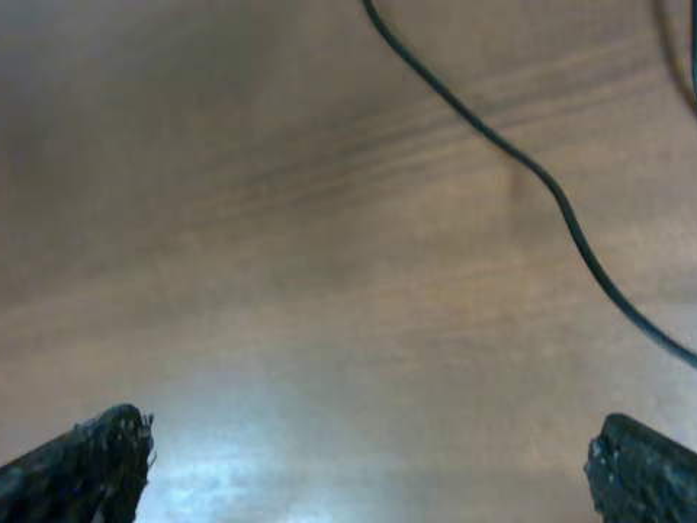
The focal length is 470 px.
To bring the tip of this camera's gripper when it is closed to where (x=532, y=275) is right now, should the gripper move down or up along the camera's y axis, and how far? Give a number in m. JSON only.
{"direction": "up", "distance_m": 0.027}

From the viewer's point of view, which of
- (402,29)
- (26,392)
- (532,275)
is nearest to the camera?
(532,275)

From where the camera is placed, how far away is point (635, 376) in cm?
22.6

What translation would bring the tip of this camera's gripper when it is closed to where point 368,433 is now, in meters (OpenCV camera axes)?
(0.007, 0.072, 0.199)

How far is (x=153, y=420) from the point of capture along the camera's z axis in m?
0.377

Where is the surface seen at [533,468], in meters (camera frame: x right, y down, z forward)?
(0.101, 0.113, 0.250)

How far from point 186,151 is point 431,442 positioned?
0.847ft

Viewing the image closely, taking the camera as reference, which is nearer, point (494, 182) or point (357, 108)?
point (494, 182)

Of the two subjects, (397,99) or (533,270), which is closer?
(533,270)

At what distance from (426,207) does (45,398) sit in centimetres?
38.8

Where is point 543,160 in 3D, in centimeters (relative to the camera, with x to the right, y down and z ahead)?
(10.1, -5.2, 23.8)

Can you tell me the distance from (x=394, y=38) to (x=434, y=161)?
0.076 meters

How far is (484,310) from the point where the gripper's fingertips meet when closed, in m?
0.177

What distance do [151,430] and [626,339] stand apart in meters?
0.342

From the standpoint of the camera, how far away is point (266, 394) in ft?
1.071

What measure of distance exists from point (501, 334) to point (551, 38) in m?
0.156

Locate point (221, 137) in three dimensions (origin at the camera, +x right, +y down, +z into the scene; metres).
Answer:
(-0.087, -0.086, 0.331)

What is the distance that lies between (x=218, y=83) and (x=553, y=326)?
0.266 meters

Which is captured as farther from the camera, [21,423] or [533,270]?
[21,423]

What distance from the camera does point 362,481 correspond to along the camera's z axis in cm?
29.7

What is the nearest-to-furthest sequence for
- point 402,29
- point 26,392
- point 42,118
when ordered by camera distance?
point 402,29, point 42,118, point 26,392

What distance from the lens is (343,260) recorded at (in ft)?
0.964

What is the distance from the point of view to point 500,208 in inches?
9.83

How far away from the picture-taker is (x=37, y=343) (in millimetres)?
436

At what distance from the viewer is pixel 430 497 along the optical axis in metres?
0.277

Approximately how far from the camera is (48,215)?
418mm

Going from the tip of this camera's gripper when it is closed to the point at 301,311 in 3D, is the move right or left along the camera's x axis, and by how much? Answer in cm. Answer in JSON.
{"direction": "left", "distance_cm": 3.5}
